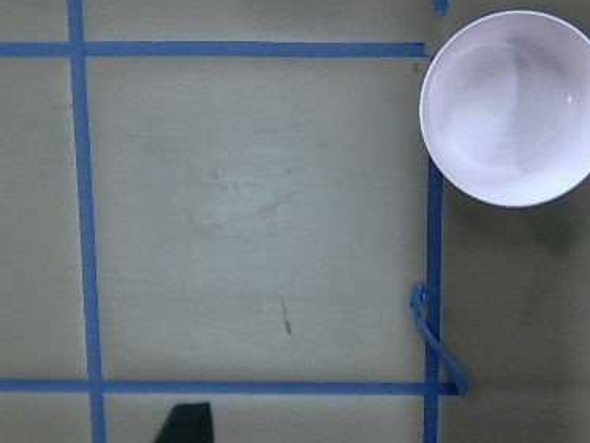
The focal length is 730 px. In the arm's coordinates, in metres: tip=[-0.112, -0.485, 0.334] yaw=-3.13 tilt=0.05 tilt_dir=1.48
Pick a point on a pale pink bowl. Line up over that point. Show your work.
Pale pink bowl: pixel (518, 108)
Where the gripper would land: (405, 151)
Gap right in the image ≈ 0.075 m
Gap up in the image ≈ 0.029 m
Image right, in the arm's axes = (cos(yaw), sin(yaw)) = (cos(-3.13), sin(-3.13)) = (-1.000, -0.012)
Image up, in the arm's axes = (-sin(yaw), cos(yaw)) = (0.012, -1.000)
Move = gap right × image right + gap up × image up = 0.075 × (-1.000, -0.012) + 0.029 × (0.012, -1.000) = (-0.075, -0.030) m
New position = tip + move = (-0.112, -0.485) + (-0.075, -0.030) = (-0.187, -0.515) m
Length of the move = √((-0.075)² + (-0.030)²) = 0.081 m
Lined up to begin with (within 0.02 m)? 0.081 ≥ 0.02, so no
